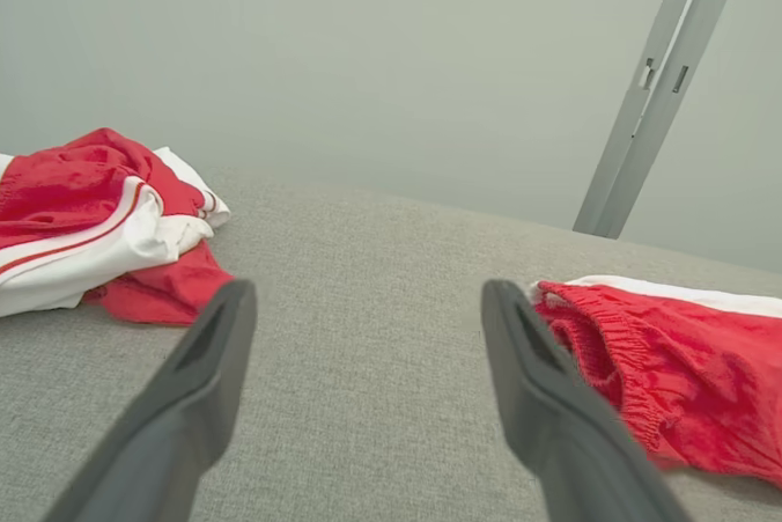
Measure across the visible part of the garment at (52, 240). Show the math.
True size ≈ 8.6 cm
Opposite edges: (50, 149), (55, 306)
Size in pixels = sqrt((55 - 50)^2 + (306 - 149)^2) = 157 px
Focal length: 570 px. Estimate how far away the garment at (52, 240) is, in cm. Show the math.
Depth = focal length * true size / size in pixels = 570 * 8.6 / 157 = 31.2 cm
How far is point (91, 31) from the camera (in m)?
0.772
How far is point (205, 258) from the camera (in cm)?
32.3
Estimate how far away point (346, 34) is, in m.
0.746
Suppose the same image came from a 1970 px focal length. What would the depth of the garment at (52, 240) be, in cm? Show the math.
Depth = focal length * true size / size in pixels = 1970 * 8.6 / 157 = 107.9 cm
